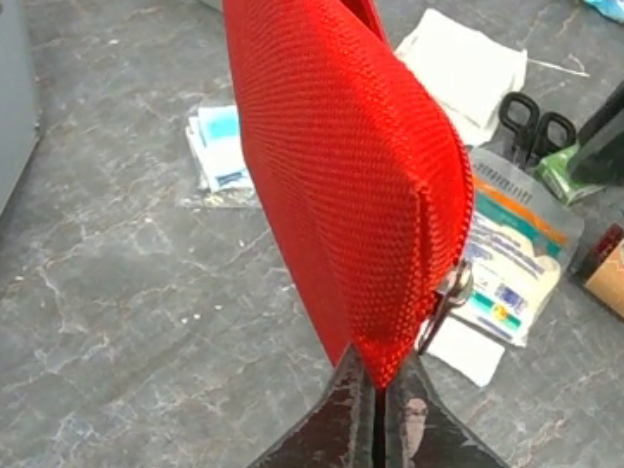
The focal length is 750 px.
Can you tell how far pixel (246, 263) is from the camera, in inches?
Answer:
18.3 in
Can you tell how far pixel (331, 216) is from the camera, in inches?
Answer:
4.6 in
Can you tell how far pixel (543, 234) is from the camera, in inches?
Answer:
19.3 in
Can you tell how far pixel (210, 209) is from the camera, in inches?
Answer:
19.0 in
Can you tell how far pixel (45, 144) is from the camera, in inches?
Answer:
19.5 in
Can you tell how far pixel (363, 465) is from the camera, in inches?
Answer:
3.3 in
